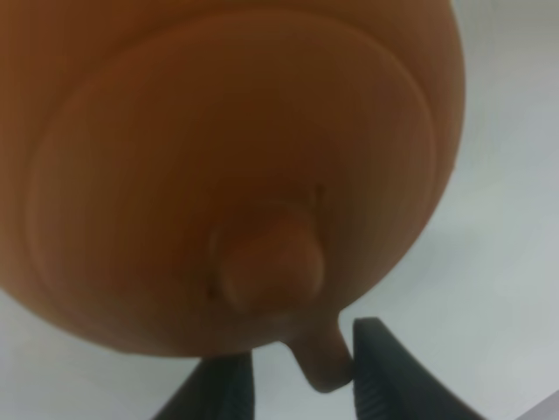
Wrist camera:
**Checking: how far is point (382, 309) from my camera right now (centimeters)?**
20.9

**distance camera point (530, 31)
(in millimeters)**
149

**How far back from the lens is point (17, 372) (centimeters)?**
16.8

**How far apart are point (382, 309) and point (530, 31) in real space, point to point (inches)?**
4.4

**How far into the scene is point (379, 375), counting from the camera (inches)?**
3.6

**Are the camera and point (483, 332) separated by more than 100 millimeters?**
Yes

